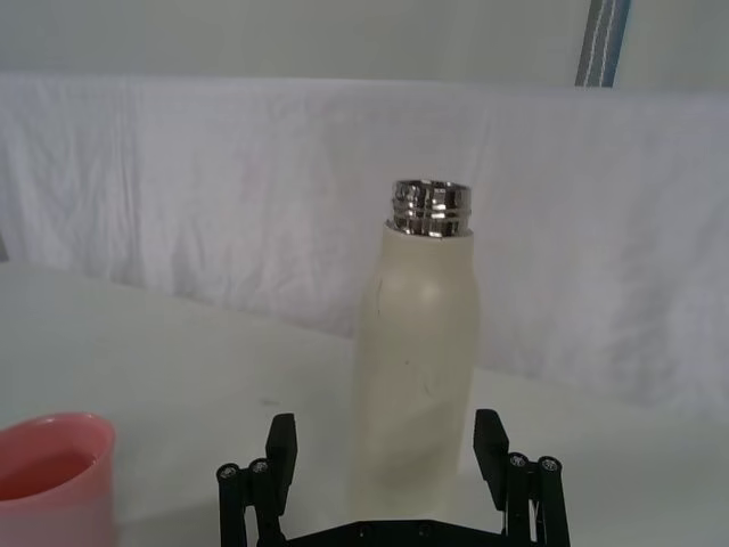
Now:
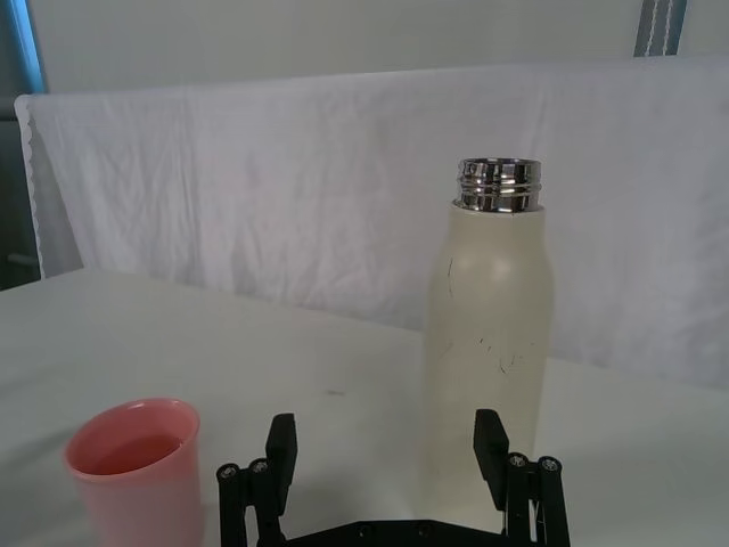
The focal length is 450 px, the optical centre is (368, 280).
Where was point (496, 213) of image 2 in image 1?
[426, 237]
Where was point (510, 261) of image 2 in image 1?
[438, 285]
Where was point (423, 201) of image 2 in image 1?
[370, 210]
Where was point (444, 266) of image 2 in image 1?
[375, 286]
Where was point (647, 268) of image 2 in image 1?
[578, 286]
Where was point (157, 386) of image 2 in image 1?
[80, 394]
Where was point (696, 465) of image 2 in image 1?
[611, 477]
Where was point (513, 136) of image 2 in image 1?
[458, 152]
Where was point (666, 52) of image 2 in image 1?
[603, 84]
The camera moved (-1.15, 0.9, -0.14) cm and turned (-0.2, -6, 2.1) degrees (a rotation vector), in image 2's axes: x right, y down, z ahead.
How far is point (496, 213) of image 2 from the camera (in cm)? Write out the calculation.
Match in image 1: (426, 237)
Lens distortion: small
Without the rotation = (426, 237) rotated by (0.2, 6, -2.1) degrees = (473, 232)
Shift in x = 473 - 496 = -23 px
Pixels from centre = 473 - 368 = 105 px
Depth = (focal length * move right - pixels from centre * move ahead) / shift = (450 * (-1.15) - 105 * (-0.14)) / (-23) = (-517.5 - (-14.7)) / (-23) = -502.8 / (-23) = 21.9 cm
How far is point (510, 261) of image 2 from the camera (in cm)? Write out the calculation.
Match in image 1: (438, 285)
Lens distortion: small
Without the rotation = (438, 285) rotated by (0.2, 6, -2.1) degrees = (487, 280)
Shift in x = 487 - 510 = -23 px
Pixels from centre = 487 - 368 = 119 px
Depth = (focal length * move right - pixels from centre * move ahead) / shift = (450 * (-1.15) - 119 * (-0.14)) / (-23) = (-517.5 - (-16.66)) / (-23) = -500.84 / (-23) = 21.8 cm
